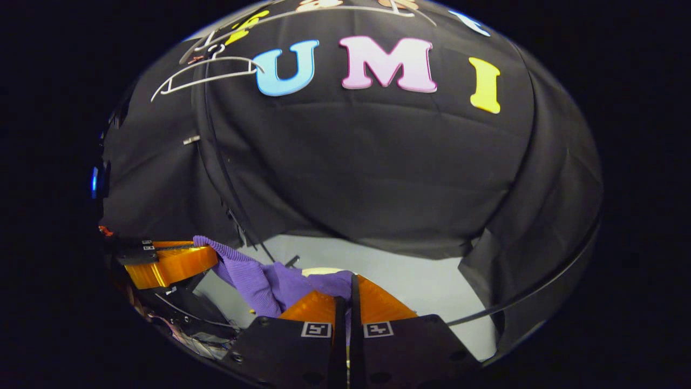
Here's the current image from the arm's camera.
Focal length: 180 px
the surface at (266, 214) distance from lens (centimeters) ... 100.4
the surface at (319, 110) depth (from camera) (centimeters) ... 57.4
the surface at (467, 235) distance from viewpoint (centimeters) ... 89.8
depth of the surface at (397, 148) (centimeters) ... 62.3
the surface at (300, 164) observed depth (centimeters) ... 75.2
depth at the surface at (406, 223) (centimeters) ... 88.9
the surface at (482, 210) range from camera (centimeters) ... 74.4
